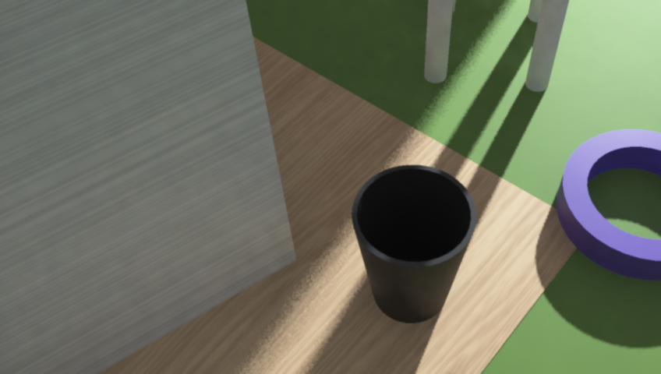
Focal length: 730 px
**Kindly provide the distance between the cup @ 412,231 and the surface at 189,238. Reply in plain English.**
About 14.1 cm.

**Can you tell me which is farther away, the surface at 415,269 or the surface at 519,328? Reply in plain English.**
I'd go with the surface at 519,328.

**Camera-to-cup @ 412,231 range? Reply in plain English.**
About 46.1 cm from the camera.

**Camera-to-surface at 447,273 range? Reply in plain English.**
Somewhere near 40.1 cm.

